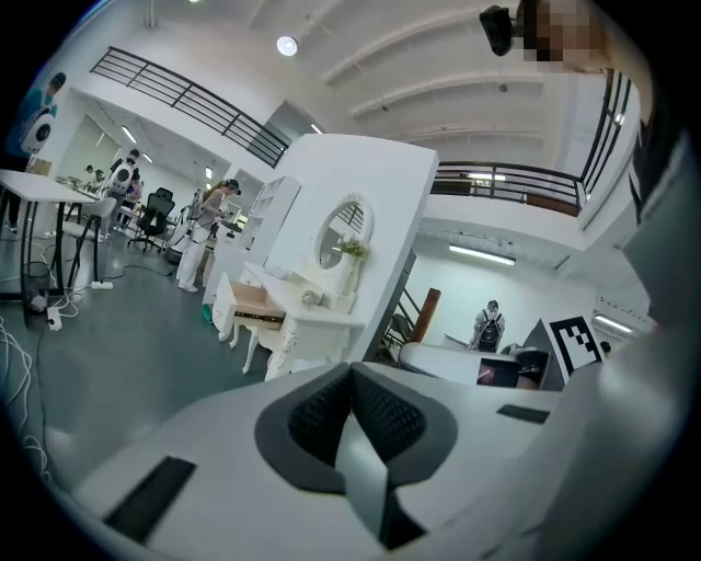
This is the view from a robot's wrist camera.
- What's the depth to the spot at pixel (432, 203) (centimeters)?
- 253 centimeters
- What's the depth to the spot at pixel (215, 266) (centimeters)?
- 159 centimeters
- What's the depth to the spot at pixel (273, 226) (centimeters)?
- 195 centimeters
- What's the depth to the spot at pixel (447, 170) (centimeters)?
- 254 centimeters
- What's the depth to the spot at pixel (501, 282) (centimeters)?
- 241 centimeters
- What's the depth to the spot at pixel (502, 296) (centimeters)?
- 235 centimeters
- Compute the depth of the spot at pixel (196, 315) in camera coordinates. Use centimeters.
- 135 centimeters
